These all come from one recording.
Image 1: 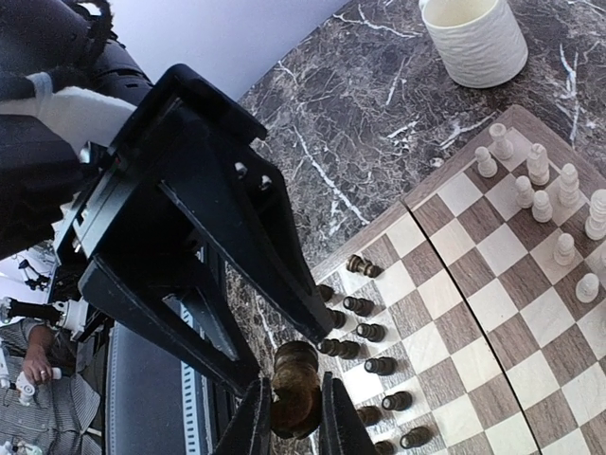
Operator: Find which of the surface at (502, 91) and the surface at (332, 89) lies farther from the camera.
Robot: the surface at (332, 89)
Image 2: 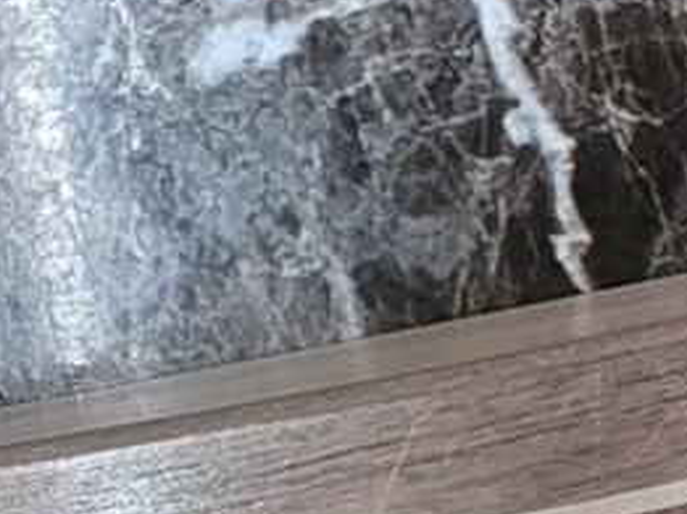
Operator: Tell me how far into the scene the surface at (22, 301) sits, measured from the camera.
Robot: about 13.0 cm
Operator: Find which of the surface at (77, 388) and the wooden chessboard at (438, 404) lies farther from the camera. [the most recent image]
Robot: the surface at (77, 388)
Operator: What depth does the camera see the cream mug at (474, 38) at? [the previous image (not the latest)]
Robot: about 23.1 cm
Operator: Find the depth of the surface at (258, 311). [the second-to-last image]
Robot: about 39.5 cm
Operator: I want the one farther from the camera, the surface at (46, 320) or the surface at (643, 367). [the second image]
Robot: the surface at (46, 320)
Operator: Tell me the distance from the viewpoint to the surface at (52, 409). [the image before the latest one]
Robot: about 67.4 cm
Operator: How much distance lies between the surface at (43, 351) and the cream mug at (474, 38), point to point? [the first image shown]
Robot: about 119.5 cm
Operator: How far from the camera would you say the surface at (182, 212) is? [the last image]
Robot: about 12.5 cm
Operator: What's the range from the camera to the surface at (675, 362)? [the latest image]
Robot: about 9.4 cm
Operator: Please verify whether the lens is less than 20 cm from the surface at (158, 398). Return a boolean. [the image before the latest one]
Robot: false
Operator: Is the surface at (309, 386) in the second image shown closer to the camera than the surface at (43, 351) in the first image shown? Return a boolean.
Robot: true
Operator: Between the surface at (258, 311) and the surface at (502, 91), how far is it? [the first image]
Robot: about 37.9 cm
